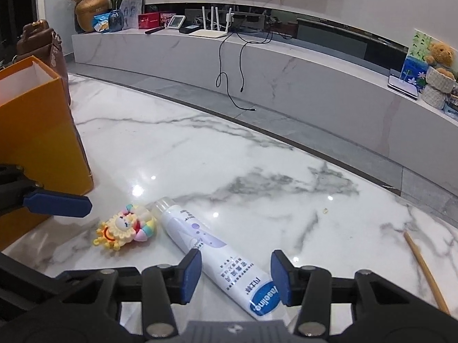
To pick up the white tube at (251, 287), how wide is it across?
25 millimeters

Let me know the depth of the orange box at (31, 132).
148 millimeters

